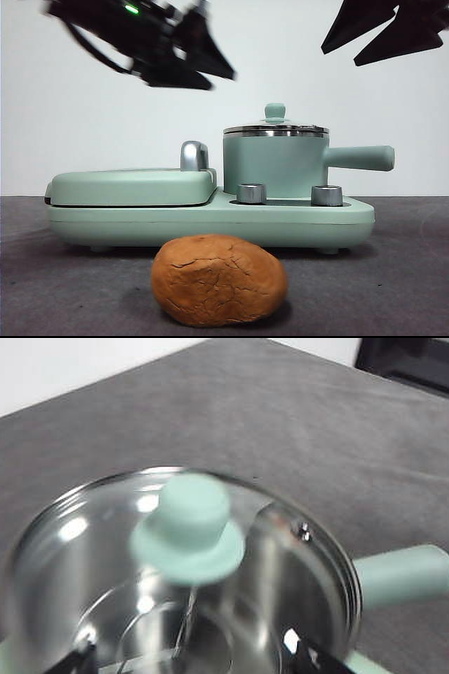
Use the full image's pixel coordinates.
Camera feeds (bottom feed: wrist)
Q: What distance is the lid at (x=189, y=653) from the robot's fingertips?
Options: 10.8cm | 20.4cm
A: 10.8cm
